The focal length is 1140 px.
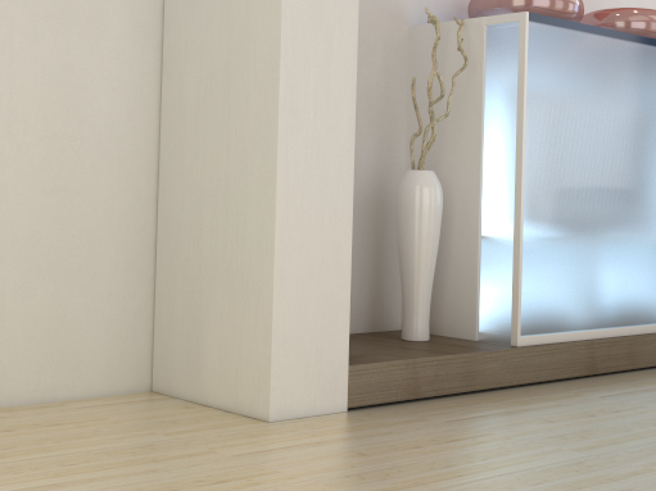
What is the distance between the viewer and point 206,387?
4.11 m

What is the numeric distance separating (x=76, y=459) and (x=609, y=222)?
283 cm

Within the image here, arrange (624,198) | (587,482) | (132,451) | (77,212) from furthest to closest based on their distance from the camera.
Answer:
(624,198)
(77,212)
(132,451)
(587,482)

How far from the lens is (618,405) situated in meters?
4.35

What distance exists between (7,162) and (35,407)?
0.86 meters

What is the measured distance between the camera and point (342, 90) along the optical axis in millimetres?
3978

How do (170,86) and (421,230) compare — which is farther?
(421,230)

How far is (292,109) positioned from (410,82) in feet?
4.81

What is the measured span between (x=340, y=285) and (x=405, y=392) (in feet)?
1.74

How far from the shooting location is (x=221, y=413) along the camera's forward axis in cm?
398

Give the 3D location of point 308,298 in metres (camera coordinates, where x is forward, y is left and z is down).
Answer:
(3.93, 0.07, 0.18)

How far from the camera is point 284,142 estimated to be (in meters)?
3.82

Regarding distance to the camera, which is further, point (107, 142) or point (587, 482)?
point (107, 142)

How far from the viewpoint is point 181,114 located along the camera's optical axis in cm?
423

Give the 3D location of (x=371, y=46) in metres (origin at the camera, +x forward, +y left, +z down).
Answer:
(5.04, -0.19, -0.89)

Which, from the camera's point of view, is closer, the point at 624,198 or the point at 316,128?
the point at 316,128

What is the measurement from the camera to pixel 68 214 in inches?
162

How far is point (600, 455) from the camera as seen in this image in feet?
11.4

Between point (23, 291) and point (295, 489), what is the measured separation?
1498mm

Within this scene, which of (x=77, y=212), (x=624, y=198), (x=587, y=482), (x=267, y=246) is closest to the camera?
(x=587, y=482)

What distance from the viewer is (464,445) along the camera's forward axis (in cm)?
356

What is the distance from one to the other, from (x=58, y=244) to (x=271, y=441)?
44.8 inches

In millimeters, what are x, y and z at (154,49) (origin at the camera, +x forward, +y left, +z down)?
(4308, 660, -749)
